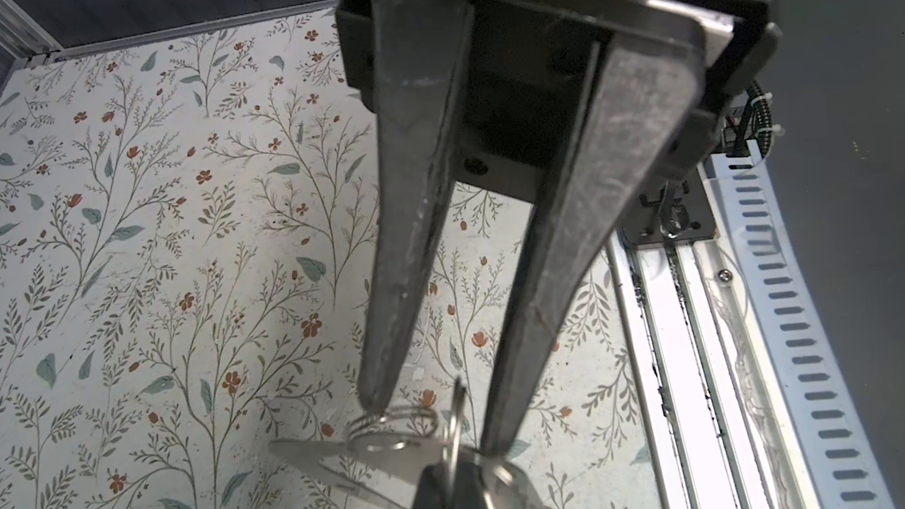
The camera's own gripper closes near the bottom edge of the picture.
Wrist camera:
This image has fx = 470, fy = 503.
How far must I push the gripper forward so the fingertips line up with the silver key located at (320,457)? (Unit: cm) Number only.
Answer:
17.8
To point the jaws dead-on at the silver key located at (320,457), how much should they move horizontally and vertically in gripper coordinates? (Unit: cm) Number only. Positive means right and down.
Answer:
(-8.8, 21.2)
